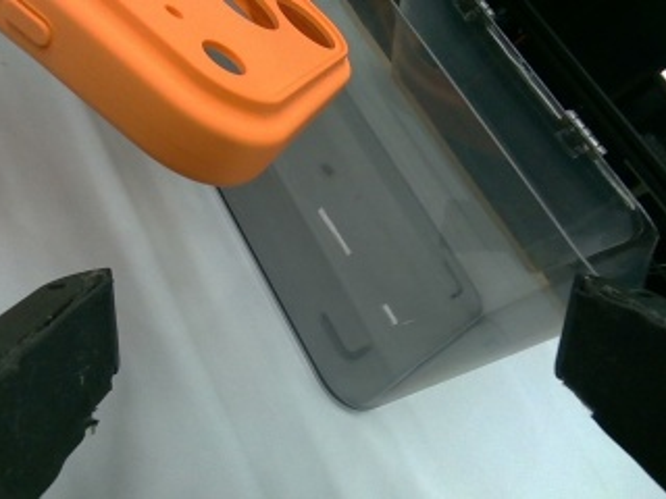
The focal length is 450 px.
[request] Identify whichever of the spot at <167, 466> and the spot at <508, 50> lies farther from the camera.
[reply] The spot at <508, 50>.
[request] The spot at <637, 435> — depth? Round it.
[reply] 0.08 m.
[request] The spot at <615, 38> and the spot at <182, 161>: which one is nearer to the camera?
[reply] The spot at <182, 161>.
[request] Say the depth of the spot at <438, 418>. Round it.
[reply] 0.21 m.
[request] What's the spatial distance between the spot at <508, 50> and the spot at <615, 38>? Round it.
[reply] 1.43 m.
[request] Give the depth of the spot at <194, 462> relative to the camera. Round it.
[reply] 0.12 m.
